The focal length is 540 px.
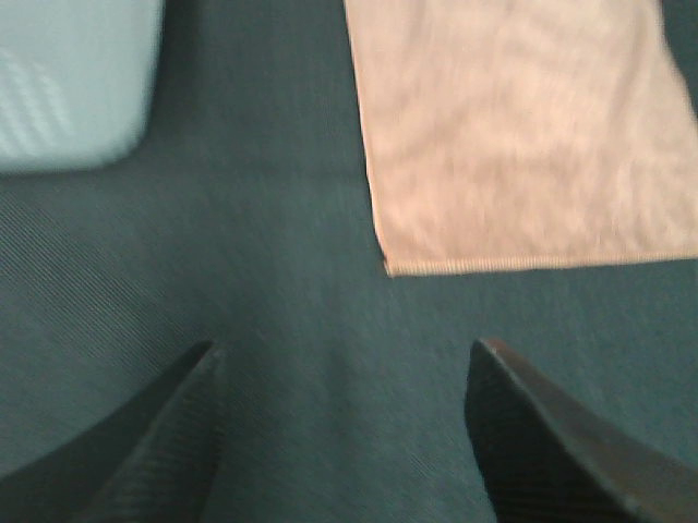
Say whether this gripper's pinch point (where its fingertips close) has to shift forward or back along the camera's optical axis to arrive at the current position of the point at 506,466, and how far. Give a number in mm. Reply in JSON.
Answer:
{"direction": "back", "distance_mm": 22}

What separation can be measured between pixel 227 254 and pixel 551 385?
25.7cm

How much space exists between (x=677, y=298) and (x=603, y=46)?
243mm

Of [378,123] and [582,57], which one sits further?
[582,57]

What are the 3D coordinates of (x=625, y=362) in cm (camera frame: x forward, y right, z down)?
(39.0, 20.0, 8.9)

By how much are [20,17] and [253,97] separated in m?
0.187

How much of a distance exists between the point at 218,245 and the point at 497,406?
0.254 m

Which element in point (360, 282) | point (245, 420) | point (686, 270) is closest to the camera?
point (245, 420)

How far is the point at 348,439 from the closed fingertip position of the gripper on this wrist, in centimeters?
20.9

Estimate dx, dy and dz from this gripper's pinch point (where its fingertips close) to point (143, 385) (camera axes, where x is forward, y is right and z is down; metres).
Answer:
(0.168, -0.108, 0.047)

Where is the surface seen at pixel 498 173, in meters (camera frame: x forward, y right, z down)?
(0.416, 0.117, -0.049)

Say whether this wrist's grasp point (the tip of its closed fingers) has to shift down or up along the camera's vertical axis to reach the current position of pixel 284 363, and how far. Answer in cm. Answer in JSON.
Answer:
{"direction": "down", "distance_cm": 4.2}

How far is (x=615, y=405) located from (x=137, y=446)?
1.239 ft

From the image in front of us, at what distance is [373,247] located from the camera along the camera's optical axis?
36.1cm

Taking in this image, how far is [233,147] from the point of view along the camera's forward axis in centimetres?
35.8

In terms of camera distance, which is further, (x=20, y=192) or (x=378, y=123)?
(x=378, y=123)

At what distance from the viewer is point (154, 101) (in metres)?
0.354

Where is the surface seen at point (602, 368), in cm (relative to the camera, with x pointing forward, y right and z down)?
(38.2, 18.0, 9.2)

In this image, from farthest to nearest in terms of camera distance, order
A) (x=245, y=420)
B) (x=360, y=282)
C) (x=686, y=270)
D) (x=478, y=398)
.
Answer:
(x=686, y=270) → (x=360, y=282) → (x=245, y=420) → (x=478, y=398)

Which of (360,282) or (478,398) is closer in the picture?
(478,398)

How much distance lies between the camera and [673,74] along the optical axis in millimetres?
523

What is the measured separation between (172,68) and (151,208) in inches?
4.19

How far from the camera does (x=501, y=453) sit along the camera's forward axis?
3.96 inches

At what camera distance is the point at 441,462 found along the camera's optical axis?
0.323 metres

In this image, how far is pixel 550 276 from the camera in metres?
0.396

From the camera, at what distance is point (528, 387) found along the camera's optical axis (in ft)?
0.309

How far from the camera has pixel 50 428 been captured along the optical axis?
10.60 inches
